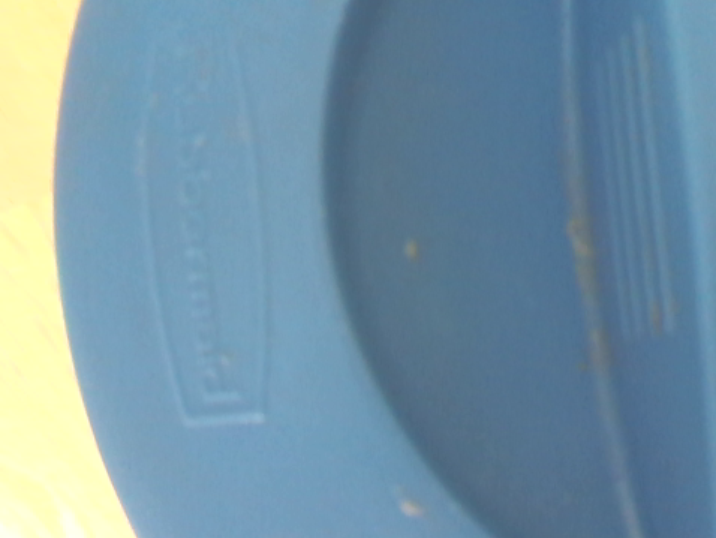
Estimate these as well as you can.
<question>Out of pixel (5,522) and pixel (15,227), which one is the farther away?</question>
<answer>pixel (5,522)</answer>
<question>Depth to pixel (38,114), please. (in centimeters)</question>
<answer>about 33.9cm</answer>
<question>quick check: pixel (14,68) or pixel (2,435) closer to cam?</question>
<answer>pixel (14,68)</answer>
